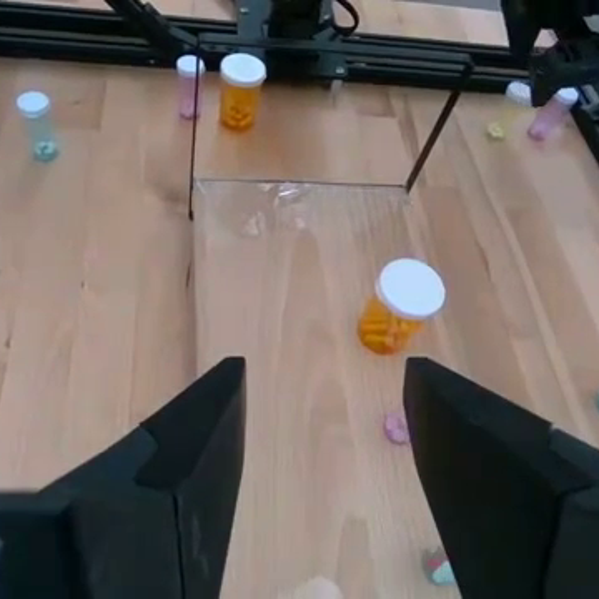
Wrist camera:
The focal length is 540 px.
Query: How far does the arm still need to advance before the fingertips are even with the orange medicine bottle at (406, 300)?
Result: 23.7 centimetres forward.
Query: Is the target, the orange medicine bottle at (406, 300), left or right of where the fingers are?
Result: That's right.
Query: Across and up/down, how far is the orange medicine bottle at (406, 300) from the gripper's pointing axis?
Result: Go 8.1 centimetres right and 7.2 centimetres down.
